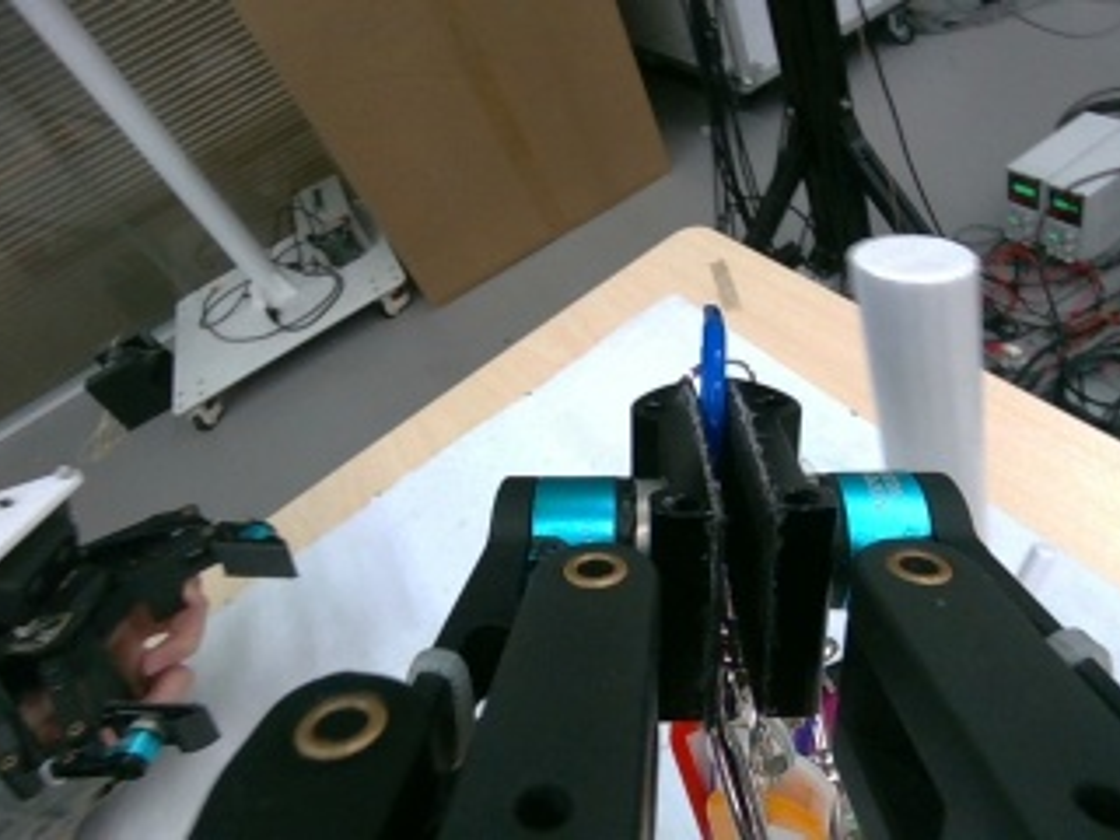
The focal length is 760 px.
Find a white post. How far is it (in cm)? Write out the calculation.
Location: (922, 369)
Endpoints: (873, 387), (981, 383)
Span in the image = sqrt((981 - 873)^2 + (387 - 383)^2) = 108 px
Real span ≈ 1.8 cm
Depth = focal length * real span / span in the image = 760 * 1.8 / 108 = 12.7 cm
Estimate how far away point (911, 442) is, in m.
0.144
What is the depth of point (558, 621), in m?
0.063
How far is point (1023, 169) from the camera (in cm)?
129.6
